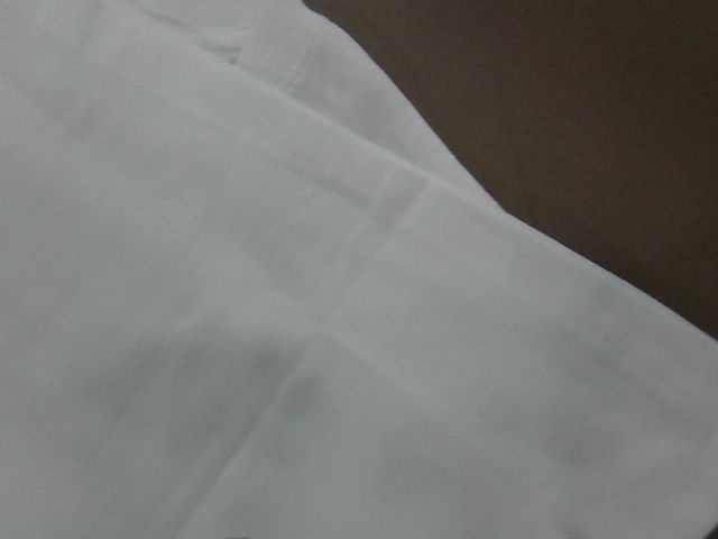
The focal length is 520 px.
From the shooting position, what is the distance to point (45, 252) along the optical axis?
20.8cm

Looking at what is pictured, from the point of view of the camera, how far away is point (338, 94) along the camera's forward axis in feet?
0.63

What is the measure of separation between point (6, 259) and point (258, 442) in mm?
130

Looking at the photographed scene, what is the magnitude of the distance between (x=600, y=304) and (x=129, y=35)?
0.670 feet

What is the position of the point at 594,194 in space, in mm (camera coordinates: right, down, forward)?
(77, -24, 171)

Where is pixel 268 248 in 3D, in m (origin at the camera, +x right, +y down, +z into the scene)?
(-0.034, -0.007, 0.191)

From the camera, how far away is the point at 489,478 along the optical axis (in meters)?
0.16

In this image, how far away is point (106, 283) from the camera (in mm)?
202

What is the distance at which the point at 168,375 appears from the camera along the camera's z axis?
0.19 metres

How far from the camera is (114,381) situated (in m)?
0.20

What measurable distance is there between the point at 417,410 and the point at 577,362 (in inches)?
2.08

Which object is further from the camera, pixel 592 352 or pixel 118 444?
pixel 118 444

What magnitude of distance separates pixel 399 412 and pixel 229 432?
0.202ft

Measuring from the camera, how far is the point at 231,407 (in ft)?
0.61

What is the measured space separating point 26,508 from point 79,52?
0.18 metres

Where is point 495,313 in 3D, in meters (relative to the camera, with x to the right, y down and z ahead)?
(0.044, 0.015, 0.170)

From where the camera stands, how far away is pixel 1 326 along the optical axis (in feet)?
0.69

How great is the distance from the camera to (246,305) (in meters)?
0.19

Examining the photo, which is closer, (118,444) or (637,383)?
(637,383)

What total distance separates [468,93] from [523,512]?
0.459 ft

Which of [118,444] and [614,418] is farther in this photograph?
[118,444]
